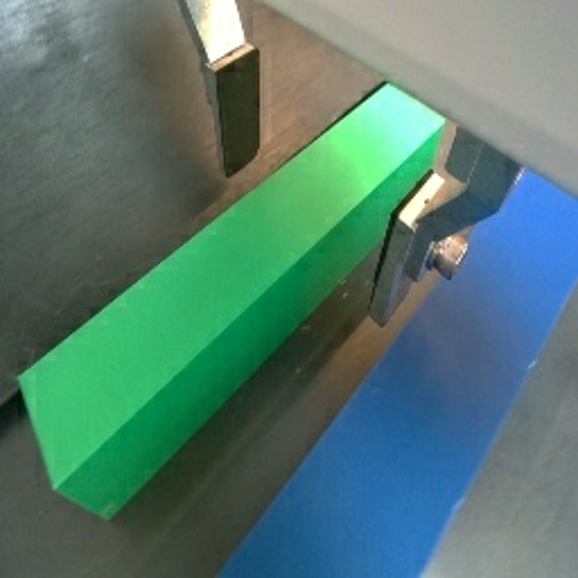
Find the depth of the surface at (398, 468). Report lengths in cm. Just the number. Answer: 10.2
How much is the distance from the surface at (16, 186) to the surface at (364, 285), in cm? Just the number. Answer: 16.1
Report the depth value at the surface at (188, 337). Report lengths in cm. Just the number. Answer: 12.6
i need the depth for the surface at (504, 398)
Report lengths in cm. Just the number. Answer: 11.1
